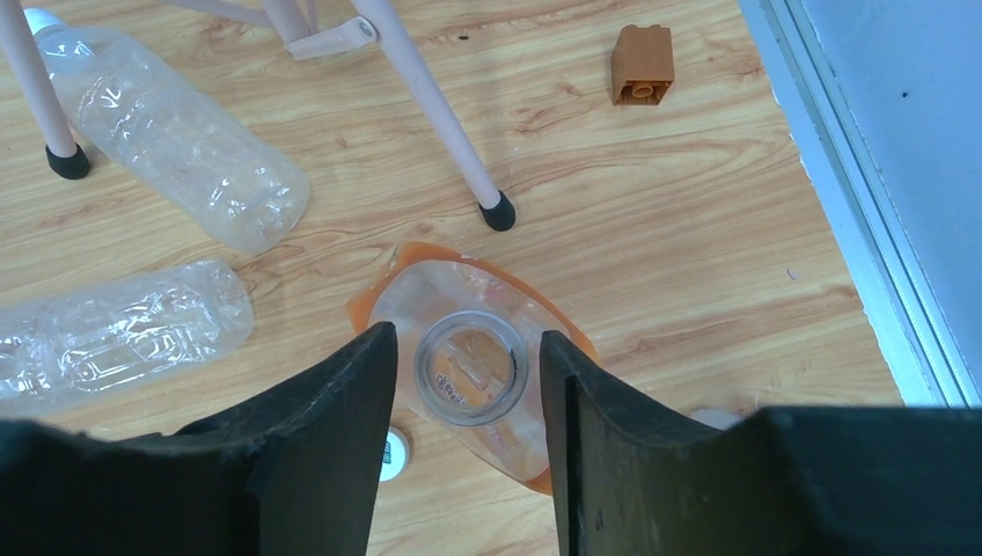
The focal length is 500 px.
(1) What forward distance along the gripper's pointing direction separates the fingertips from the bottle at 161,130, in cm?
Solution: The bottle at 161,130 is 16.5 centimetres ahead.
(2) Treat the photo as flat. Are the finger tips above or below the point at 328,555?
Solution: In the photo, the finger tips are above the point at 328,555.
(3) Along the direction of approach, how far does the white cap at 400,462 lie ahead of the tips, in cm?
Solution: 1.9 centimetres forward.
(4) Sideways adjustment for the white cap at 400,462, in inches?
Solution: 1.7 inches left.
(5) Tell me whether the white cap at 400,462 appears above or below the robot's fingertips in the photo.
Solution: The white cap at 400,462 appears below the robot's fingertips in the photo.
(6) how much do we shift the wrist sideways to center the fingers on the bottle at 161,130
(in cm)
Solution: 18.3 centimetres left.
